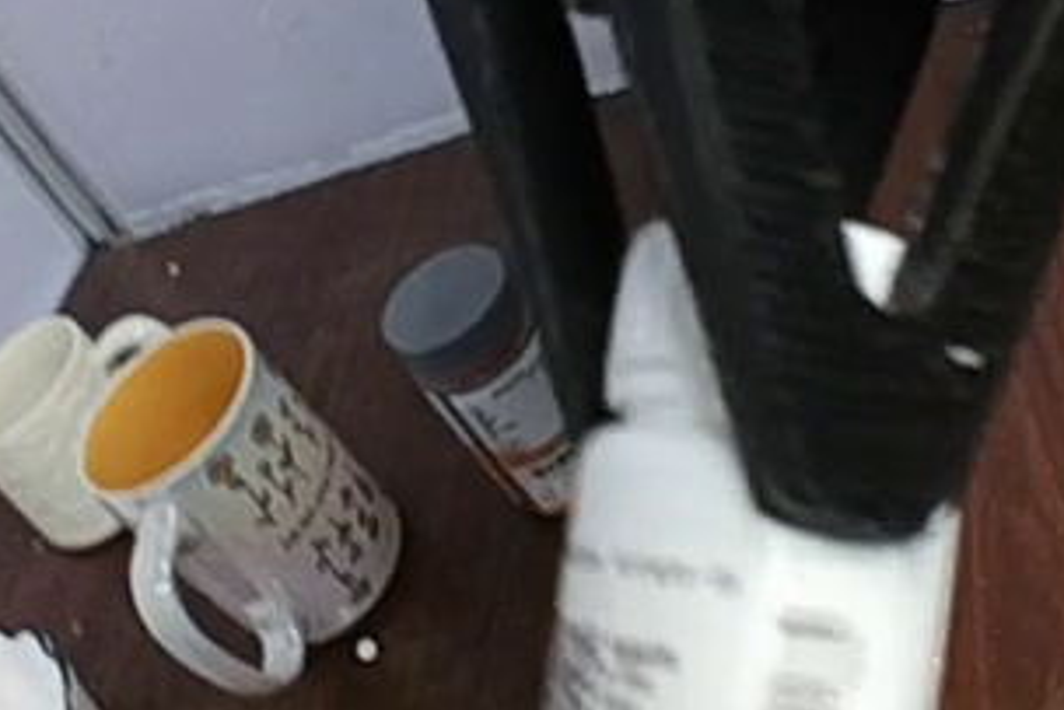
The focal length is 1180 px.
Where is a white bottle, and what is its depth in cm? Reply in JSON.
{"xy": [743, 701], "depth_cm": 7.7}
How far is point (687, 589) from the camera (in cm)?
8.0
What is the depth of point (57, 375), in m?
0.571
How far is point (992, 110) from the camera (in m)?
0.089
